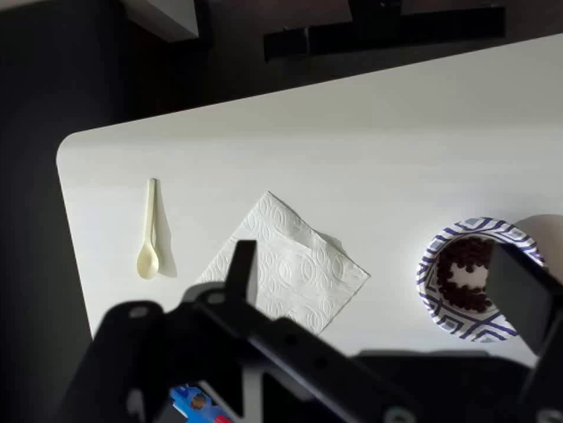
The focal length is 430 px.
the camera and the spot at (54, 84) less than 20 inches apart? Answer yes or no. no
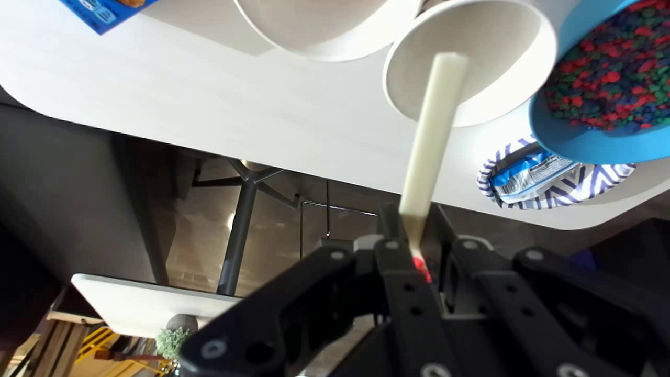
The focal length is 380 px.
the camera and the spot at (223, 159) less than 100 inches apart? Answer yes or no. yes
